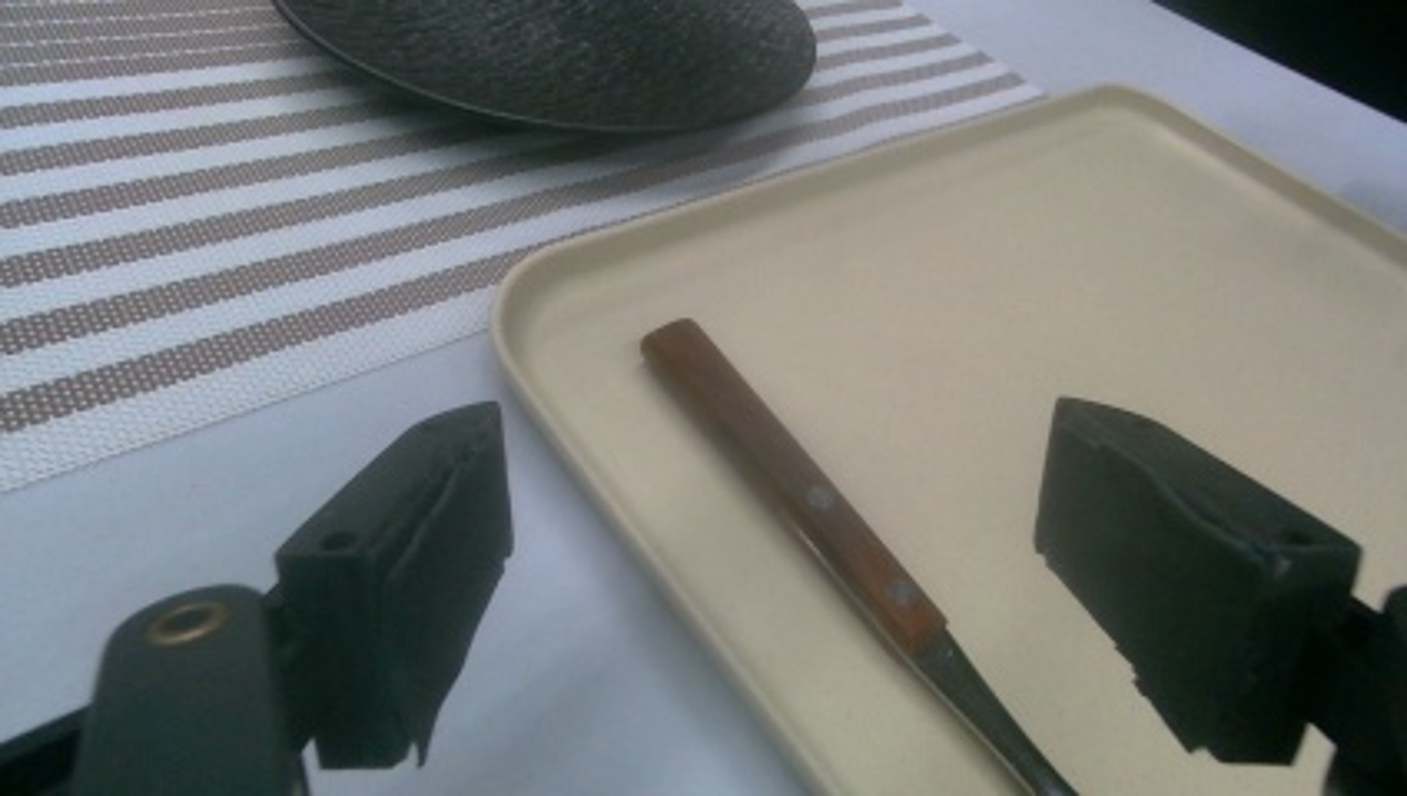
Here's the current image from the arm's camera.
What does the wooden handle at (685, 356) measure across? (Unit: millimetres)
~13 millimetres
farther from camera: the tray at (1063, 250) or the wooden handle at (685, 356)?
The tray
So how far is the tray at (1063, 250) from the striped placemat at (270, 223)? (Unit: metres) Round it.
~0.27 metres
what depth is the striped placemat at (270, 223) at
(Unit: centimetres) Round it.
~20 centimetres
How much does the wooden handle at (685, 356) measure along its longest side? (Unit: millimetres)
~98 millimetres
